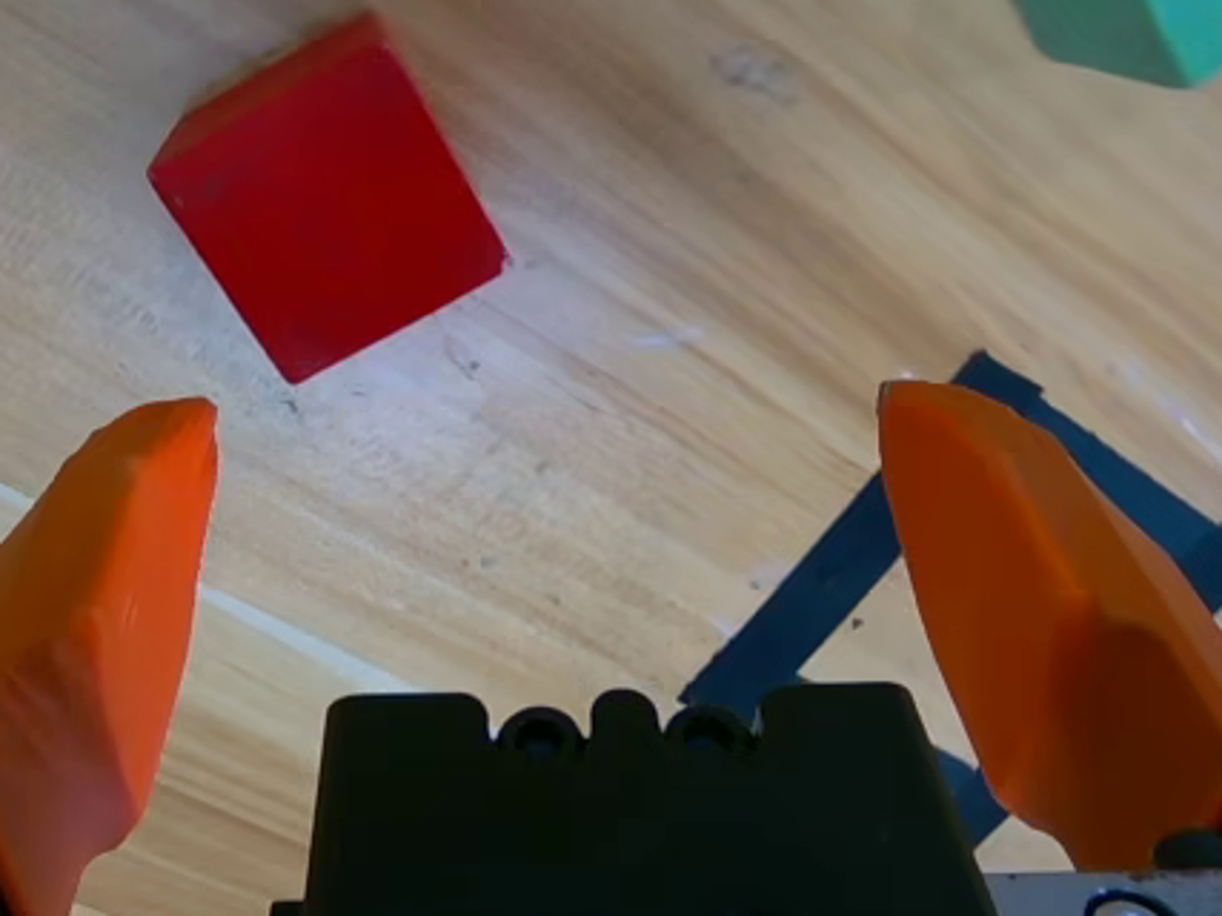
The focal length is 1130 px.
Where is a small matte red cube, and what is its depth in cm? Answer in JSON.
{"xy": [313, 181], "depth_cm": 16.5}
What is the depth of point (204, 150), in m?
0.16
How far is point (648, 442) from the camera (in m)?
0.23
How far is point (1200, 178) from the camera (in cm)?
22.5
